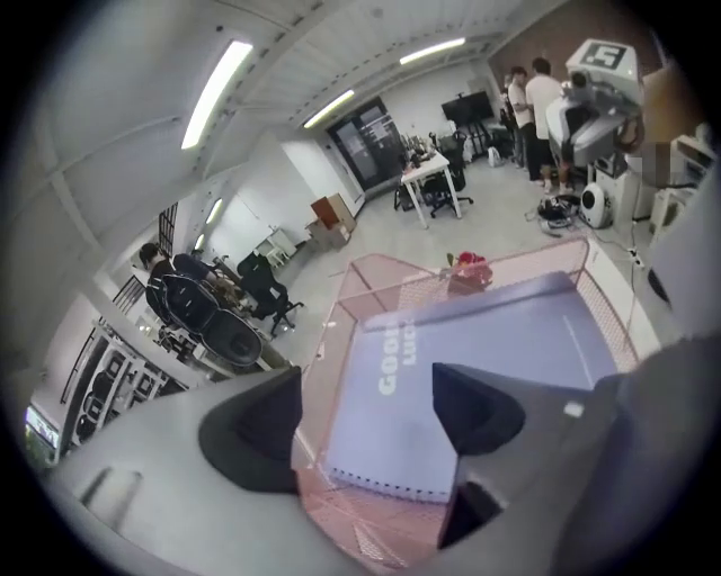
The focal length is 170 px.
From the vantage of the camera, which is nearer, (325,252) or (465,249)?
(465,249)

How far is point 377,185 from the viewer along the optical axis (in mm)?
4952

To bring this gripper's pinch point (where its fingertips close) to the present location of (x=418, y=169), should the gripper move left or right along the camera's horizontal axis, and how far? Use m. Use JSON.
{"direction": "right", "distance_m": 0.702}

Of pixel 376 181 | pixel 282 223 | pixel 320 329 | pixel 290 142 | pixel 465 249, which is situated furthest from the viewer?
pixel 376 181

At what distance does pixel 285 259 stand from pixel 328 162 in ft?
8.957

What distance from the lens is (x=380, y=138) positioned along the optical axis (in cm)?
396.0

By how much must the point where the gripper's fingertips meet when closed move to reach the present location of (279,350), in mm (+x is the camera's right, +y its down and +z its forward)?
(-1141, 805, 1941)

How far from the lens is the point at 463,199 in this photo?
216.9 cm

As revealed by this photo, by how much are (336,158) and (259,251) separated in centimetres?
337.2

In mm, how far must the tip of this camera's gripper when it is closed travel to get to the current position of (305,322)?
2282

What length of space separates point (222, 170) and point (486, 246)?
14.348 ft

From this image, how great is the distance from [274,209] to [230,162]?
140.2cm

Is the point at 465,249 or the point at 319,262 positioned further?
the point at 319,262

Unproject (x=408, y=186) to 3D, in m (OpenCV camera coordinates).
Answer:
(0.539, -1.255, 1.924)

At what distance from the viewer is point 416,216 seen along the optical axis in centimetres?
271.8

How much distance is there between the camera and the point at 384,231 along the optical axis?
291.9 cm

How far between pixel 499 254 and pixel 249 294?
2767 mm

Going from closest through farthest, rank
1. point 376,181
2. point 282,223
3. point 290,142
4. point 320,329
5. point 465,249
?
point 465,249 < point 320,329 < point 290,142 < point 282,223 < point 376,181

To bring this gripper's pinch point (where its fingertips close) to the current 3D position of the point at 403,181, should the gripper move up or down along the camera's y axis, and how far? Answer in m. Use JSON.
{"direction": "up", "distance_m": 1.336}

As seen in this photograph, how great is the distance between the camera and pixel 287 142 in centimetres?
265.6

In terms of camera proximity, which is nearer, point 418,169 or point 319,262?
point 418,169

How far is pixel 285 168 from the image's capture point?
2.813 m

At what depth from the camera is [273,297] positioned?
206.3 centimetres

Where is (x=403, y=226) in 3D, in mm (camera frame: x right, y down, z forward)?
(631, -976, 2669)

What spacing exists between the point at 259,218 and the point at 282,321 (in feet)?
9.336

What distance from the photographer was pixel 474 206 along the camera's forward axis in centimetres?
206.7

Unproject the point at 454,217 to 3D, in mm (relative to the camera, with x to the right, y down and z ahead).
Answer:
(1241, -955, 2123)
